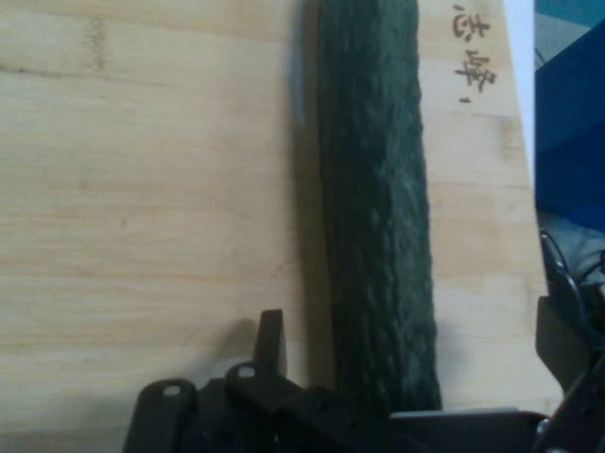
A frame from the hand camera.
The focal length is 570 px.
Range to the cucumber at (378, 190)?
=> About 19.0 cm.
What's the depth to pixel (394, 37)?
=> About 20.5 cm.
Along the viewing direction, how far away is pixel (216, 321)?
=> About 19.9 cm.
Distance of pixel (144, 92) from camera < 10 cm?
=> Nope.
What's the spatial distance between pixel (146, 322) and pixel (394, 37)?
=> About 13.2 cm.
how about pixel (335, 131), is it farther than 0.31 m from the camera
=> Nope.
